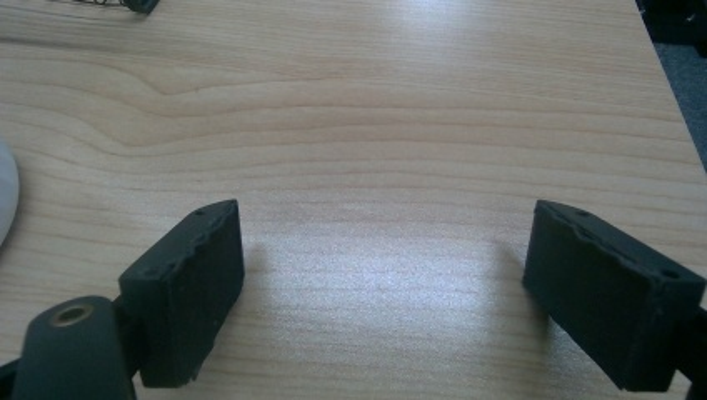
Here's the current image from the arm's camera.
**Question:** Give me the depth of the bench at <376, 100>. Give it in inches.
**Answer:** Around 5.4 in

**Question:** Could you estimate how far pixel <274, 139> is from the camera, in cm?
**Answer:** Around 12.8 cm

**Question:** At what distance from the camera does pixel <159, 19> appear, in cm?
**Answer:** Around 15.9 cm

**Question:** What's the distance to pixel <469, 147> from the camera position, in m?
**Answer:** Around 0.127 m

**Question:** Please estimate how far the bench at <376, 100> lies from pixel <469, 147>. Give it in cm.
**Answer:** Around 3.9 cm

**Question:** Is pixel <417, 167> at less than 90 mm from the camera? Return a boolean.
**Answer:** False

